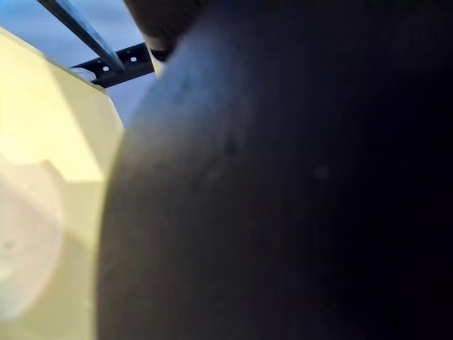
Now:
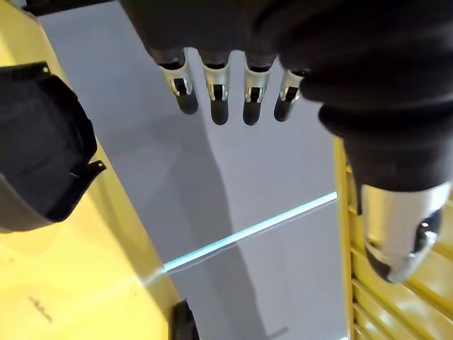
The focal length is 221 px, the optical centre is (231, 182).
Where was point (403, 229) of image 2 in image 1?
moved
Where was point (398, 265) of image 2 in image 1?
moved
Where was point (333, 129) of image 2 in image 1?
on the gripper
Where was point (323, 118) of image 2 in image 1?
on the gripper
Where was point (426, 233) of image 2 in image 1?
moved
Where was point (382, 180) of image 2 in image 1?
on the gripper
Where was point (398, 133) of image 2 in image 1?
on the gripper
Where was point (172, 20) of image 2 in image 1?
on the gripper
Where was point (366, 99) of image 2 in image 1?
on the gripper
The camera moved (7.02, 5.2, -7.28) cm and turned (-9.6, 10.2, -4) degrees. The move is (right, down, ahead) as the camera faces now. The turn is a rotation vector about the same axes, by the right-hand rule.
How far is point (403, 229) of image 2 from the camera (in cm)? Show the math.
Same point in image 1: it moved, so can't triangulate
Estimated depth ≈ 6.9 cm
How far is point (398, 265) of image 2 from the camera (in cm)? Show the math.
Same point in image 1: it moved, so can't triangulate
Estimated depth ≈ 7.8 cm
